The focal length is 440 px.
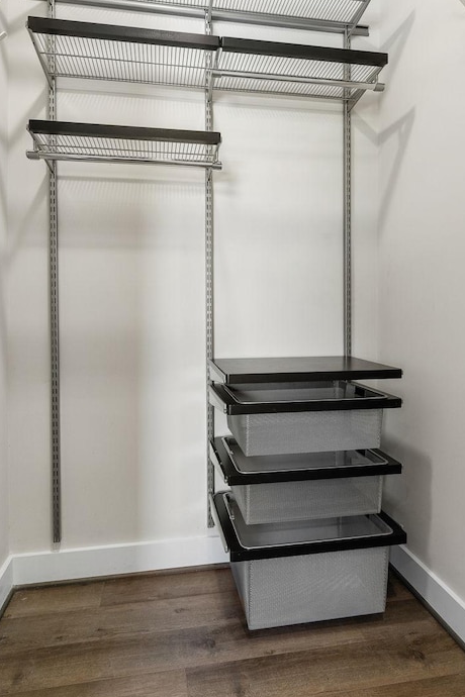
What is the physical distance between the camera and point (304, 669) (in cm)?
120

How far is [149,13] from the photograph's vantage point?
1566 mm

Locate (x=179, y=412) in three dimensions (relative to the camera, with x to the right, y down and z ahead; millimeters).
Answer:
(-199, 238, 1657)

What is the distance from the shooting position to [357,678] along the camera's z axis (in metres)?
1.17

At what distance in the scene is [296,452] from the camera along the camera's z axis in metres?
1.29

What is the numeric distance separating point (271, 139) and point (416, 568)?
1.61 m

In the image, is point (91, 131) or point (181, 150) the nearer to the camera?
point (91, 131)

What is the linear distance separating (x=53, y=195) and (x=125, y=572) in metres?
1.37

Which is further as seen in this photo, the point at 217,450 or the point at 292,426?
the point at 217,450

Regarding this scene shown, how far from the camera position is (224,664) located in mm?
1213

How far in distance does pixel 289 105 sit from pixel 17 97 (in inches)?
38.2

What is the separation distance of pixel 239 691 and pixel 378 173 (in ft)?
5.79

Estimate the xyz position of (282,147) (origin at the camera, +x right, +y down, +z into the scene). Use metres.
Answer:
(0.19, -0.76, 1.68)

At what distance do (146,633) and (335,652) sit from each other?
0.55 meters

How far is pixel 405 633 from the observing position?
4.39 feet

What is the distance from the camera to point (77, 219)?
1.56 metres

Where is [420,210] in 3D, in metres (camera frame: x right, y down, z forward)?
(0.63, -0.46, 1.49)

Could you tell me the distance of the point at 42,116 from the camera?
153 centimetres

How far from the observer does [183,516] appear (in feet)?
5.49

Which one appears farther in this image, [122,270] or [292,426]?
[122,270]

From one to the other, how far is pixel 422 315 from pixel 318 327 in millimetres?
389
